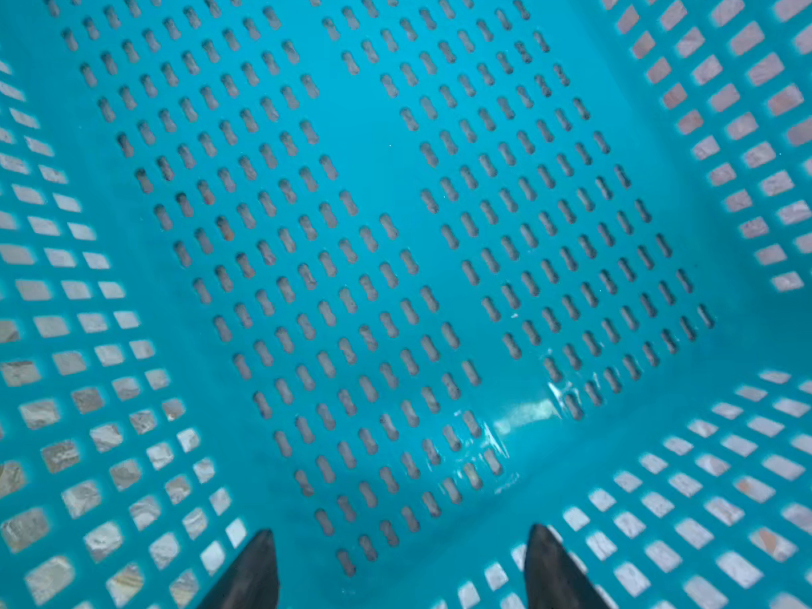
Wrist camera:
how to center the jaws on the basket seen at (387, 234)? left or right, up or down, how much
Measure in centimetres. Return JSON. Use signs: + is left and down.
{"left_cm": 0.2, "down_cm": -3.1}

Suppose you drive the end effector forward by 7 centimeters. Would you still come up short of the basket? Return JSON.
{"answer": true}

